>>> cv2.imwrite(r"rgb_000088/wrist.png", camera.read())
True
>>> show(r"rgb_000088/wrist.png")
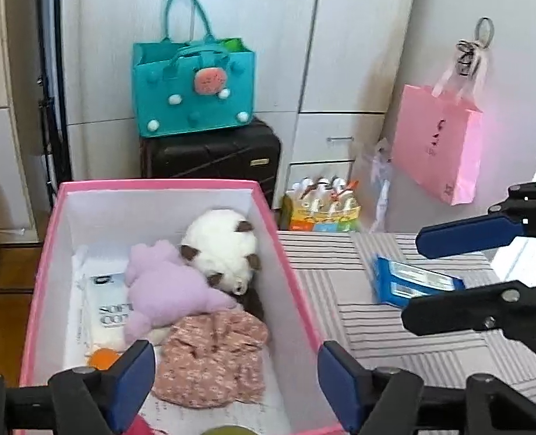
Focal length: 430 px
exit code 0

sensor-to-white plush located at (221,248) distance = 42.2 cm.
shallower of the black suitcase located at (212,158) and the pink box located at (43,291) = The pink box.
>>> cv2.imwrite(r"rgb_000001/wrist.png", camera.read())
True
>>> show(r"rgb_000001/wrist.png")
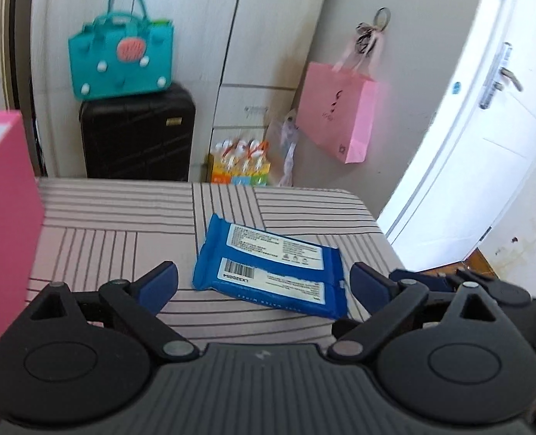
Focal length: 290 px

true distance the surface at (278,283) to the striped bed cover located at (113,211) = 17.1 cm.
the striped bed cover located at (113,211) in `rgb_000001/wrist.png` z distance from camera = 25.3 cm.
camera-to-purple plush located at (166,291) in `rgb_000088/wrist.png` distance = 38.8 cm.
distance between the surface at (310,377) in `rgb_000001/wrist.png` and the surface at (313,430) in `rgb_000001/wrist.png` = 1.3 cm.
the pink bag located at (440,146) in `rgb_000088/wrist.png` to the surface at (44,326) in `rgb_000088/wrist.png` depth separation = 81.6 cm.
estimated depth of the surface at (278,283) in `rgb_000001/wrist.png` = 23.2 cm.
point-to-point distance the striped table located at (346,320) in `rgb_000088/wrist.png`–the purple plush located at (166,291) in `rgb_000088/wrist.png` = 20.2 cm.
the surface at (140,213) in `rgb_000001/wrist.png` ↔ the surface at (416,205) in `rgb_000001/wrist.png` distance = 82.0 cm.
